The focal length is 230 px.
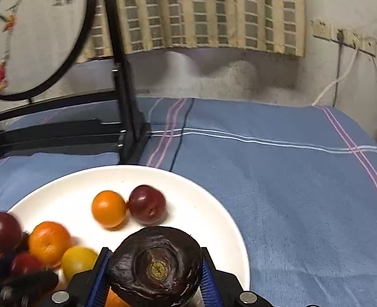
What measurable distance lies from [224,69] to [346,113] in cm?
58.0

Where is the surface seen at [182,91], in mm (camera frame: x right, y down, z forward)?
(-22, -277, 1004)

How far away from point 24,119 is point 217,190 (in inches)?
23.01

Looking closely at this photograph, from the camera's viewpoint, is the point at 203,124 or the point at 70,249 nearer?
the point at 70,249

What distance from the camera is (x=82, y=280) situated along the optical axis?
0.245 feet

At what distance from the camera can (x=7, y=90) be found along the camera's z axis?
294 mm

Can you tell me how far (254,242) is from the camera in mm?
206

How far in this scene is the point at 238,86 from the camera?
3.129 ft

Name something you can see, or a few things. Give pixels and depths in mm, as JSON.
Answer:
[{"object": "dark wrinkled fruit", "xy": [156, 270], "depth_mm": 91}]

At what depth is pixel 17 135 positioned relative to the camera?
1.138 feet

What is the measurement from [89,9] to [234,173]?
0.959 feet

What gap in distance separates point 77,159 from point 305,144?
38.5cm

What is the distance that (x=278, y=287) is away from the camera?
6.43 inches

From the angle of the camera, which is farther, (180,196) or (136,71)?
(136,71)

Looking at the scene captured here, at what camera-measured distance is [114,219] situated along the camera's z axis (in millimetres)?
207

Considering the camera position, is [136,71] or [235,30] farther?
[136,71]

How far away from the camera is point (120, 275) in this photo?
8.8 centimetres

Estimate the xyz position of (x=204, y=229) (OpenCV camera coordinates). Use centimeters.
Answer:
(1.6, 6.9, 20.5)
